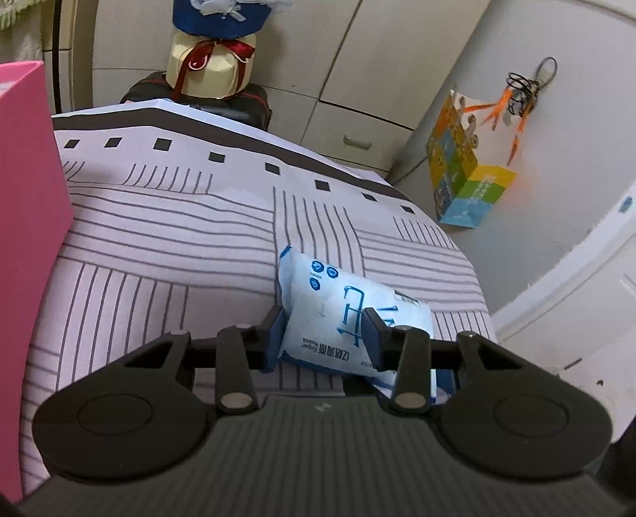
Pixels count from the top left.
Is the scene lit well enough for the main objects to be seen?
Yes, the scene is lit well enough for the main objects to be seen.
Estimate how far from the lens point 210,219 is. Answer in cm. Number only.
20.3
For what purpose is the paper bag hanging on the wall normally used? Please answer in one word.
Carrying
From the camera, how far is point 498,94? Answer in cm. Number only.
58.6
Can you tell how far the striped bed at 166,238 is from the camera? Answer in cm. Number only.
17.9
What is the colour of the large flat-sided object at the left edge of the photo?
The large object at the left edge is pink.
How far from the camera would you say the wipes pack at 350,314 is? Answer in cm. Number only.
15.6
